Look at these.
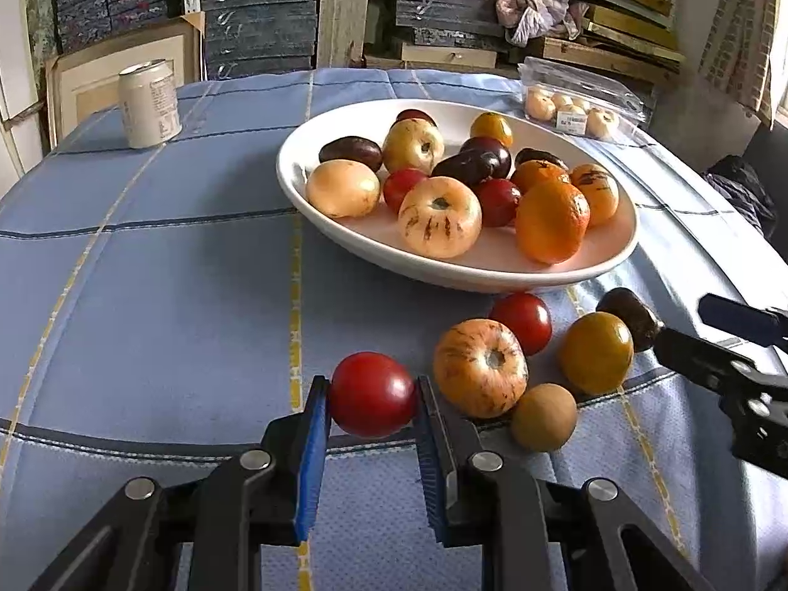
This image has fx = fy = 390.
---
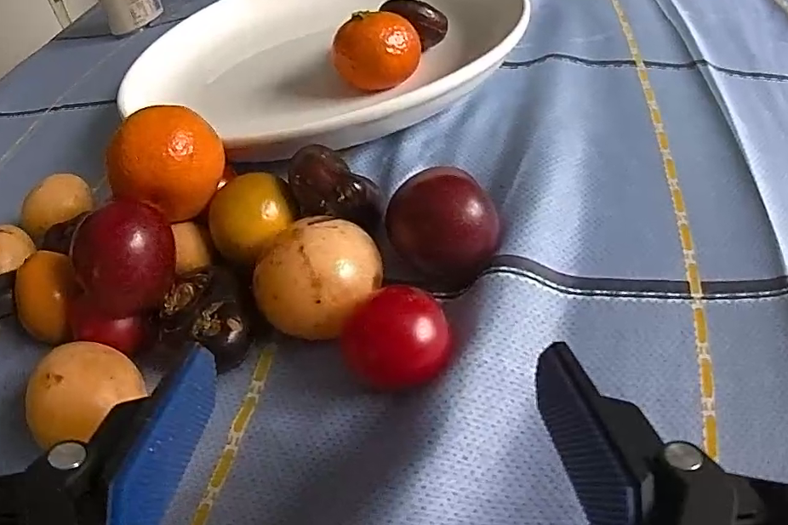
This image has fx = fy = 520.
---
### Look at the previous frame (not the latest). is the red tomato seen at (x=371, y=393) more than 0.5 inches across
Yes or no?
yes

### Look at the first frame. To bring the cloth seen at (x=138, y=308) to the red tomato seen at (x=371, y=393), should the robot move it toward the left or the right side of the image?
right

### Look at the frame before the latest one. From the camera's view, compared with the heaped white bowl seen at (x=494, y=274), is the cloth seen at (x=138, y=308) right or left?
left

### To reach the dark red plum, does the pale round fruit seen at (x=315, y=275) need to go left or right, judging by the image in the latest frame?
right

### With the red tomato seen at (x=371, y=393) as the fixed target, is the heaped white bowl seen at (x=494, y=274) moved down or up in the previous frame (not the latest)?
down

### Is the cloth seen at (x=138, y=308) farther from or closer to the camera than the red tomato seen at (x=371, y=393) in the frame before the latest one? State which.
farther

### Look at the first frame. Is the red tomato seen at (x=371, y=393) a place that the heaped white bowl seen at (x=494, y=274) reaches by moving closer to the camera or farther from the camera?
closer

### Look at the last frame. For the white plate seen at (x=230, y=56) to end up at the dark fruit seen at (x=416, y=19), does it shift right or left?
right

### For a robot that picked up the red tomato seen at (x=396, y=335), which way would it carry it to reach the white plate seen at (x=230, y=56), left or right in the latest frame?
left

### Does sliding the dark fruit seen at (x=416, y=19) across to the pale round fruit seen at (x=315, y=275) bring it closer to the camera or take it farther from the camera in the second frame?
closer

